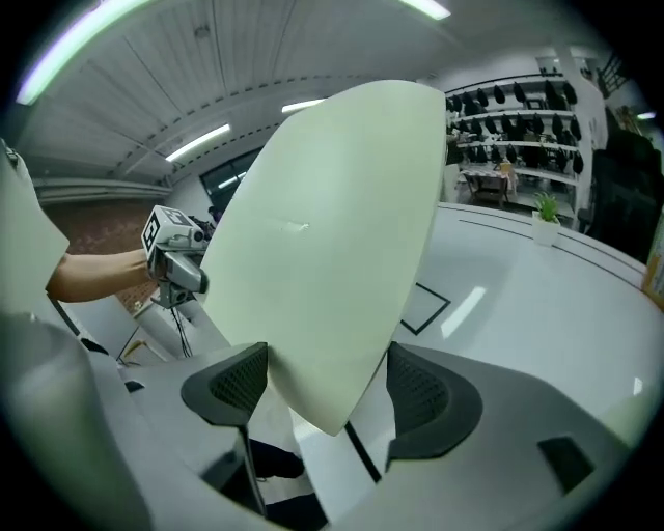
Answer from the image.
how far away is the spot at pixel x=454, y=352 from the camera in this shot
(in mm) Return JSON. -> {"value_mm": 126}
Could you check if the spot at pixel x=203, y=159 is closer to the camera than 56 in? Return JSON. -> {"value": false}
